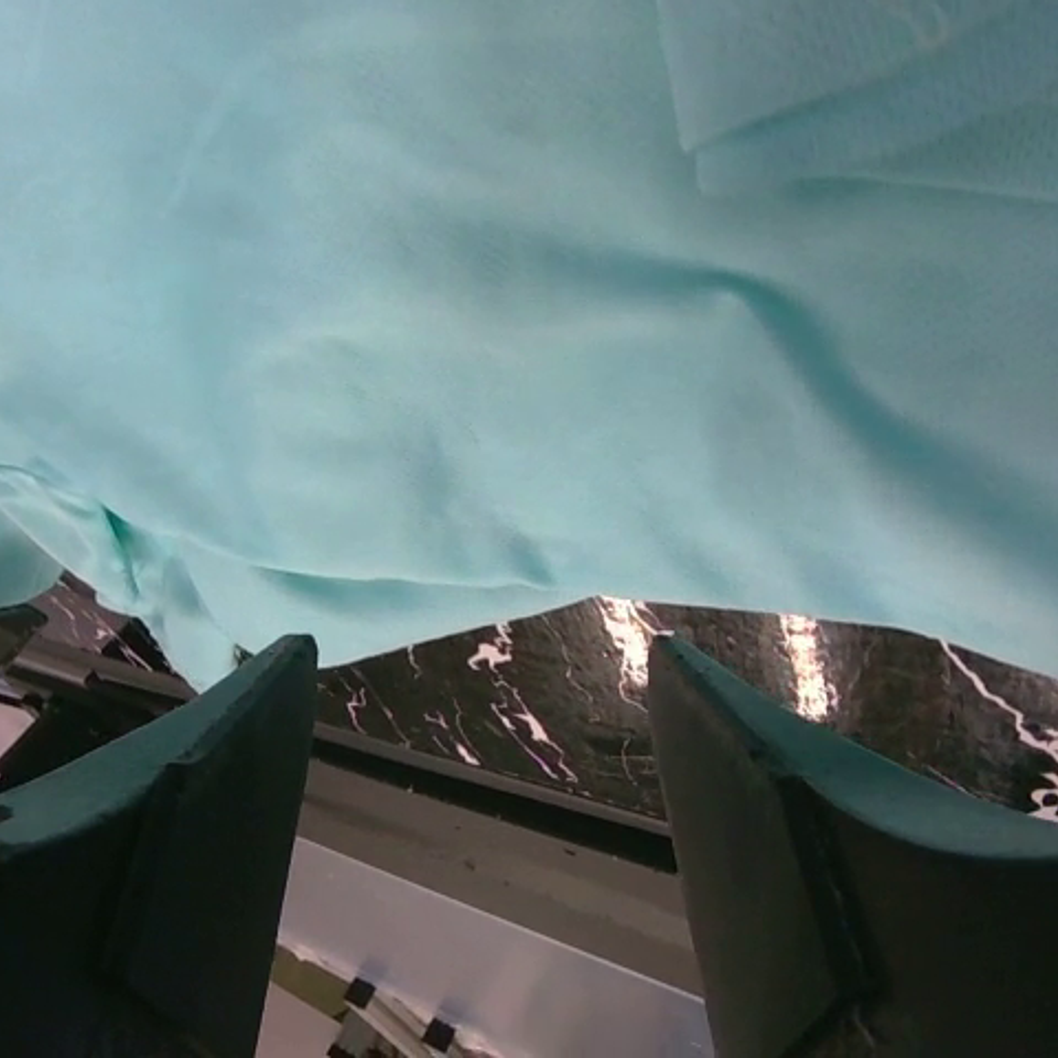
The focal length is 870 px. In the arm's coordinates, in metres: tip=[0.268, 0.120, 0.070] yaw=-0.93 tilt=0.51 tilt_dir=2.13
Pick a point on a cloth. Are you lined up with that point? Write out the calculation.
Cloth: at (371, 325)
Spot straight below the gripper: (599, 474)
Gap right in the image ~ -0.051 m
Gap up in the image ~ 0.022 m
Image right, in the arm's axes = (cos(yaw), sin(yaw)) = (cos(-0.93), sin(-0.93)) = (0.598, -0.802)
Image up, in the arm's axes = (-sin(yaw), cos(yaw)) = (0.802, 0.598)
Move = gap right * image right + gap up * image up = -0.051 * (0.598, -0.802) + 0.022 * (0.802, 0.598) = (-0.013, 0.054) m
Target = tip + move = (0.268, 0.120) + (-0.013, 0.054) = (0.255, 0.174) m
Length of the move = sqrt((-0.013)**2 + 0.054**2) = 0.056 m
Lined up (within 0.02 m)? 0.056 >= 0.02, so no
